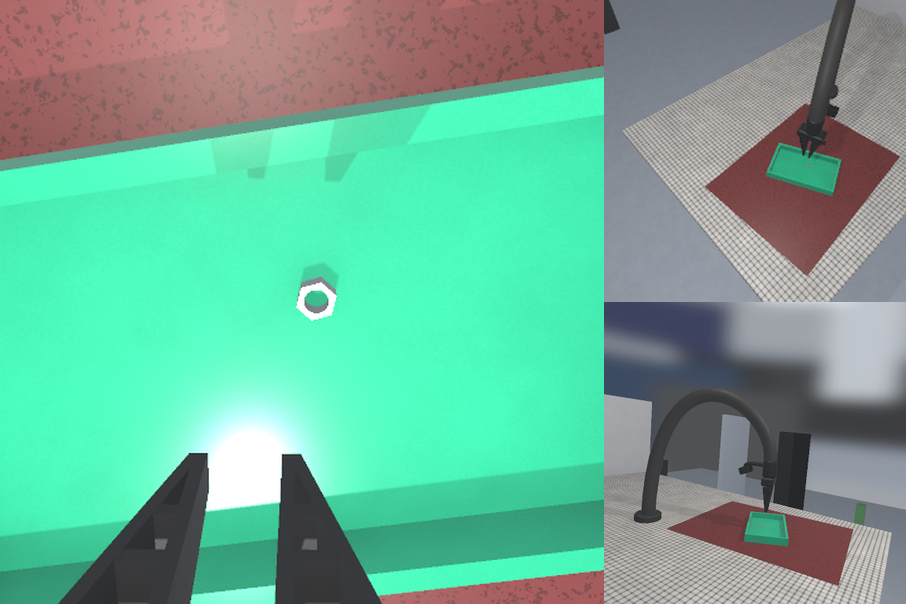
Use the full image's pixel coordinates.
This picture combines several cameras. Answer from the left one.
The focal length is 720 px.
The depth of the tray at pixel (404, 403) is 21 centimeters.
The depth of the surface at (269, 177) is 19 centimeters.
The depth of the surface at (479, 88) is 17 centimeters.
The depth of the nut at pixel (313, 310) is 20 centimeters.
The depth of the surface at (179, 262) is 19 centimeters.
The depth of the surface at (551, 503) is 22 centimeters.
